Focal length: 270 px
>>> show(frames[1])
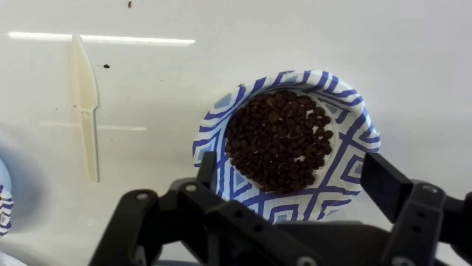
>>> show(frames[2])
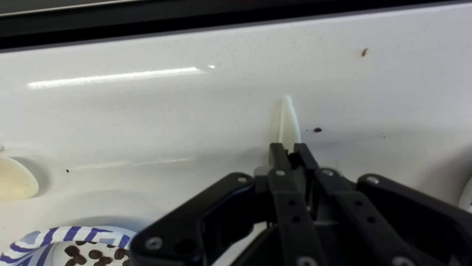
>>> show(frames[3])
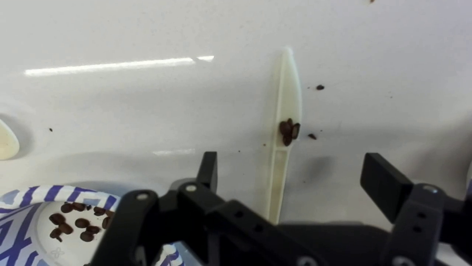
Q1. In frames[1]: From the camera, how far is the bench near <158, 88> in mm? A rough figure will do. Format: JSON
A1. {"value_mm": 239}

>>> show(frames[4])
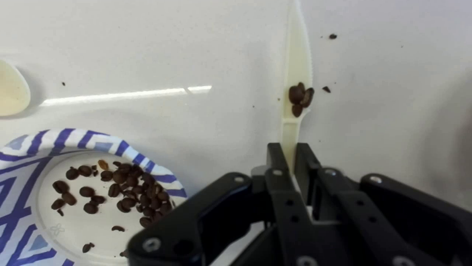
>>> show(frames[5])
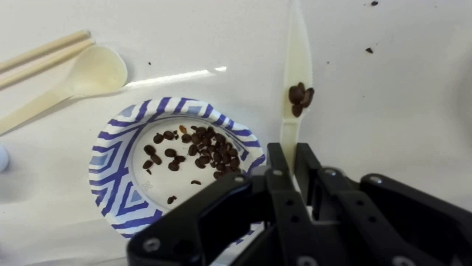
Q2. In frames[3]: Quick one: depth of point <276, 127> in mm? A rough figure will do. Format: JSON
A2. {"value_mm": 183}

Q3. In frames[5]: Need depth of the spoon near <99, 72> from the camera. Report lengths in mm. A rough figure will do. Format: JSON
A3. {"value_mm": 216}

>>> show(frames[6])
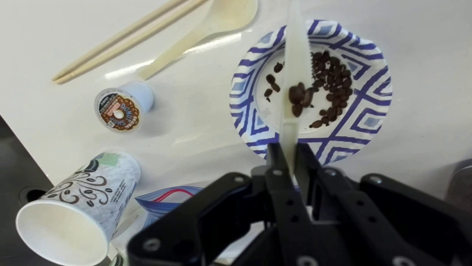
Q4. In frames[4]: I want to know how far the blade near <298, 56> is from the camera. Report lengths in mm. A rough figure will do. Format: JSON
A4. {"value_mm": 149}

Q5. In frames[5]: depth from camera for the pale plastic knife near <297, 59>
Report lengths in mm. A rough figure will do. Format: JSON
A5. {"value_mm": 150}

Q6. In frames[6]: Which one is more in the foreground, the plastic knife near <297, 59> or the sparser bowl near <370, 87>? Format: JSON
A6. {"value": "plastic knife"}

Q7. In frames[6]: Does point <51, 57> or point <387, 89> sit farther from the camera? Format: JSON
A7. {"value": "point <51, 57>"}

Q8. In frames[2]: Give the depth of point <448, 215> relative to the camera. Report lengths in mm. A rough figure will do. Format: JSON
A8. {"value_mm": 97}

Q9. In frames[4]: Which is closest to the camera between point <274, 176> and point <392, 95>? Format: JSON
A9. {"value": "point <274, 176>"}

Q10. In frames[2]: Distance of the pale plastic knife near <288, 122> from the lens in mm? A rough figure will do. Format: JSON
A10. {"value_mm": 180}

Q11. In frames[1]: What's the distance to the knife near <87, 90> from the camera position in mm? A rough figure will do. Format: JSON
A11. {"value_mm": 242}

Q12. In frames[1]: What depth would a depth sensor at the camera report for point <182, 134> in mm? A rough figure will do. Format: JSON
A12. {"value_mm": 259}

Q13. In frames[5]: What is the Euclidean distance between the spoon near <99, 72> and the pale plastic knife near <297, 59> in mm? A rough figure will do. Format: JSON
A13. {"value_mm": 158}

